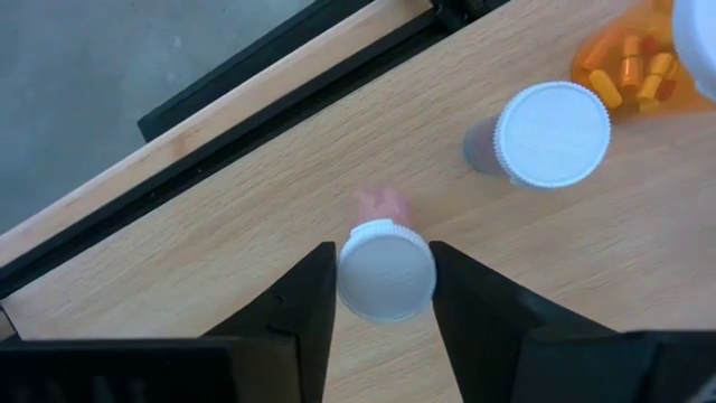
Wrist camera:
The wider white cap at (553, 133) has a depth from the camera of 90 mm.
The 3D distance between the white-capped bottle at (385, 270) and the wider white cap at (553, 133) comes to 54 mm.
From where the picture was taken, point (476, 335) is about 74 mm away.
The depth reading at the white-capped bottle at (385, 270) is 93 mm.
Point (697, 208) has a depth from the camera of 145 mm.
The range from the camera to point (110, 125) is 1112 mm.
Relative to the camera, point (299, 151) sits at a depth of 161 mm.
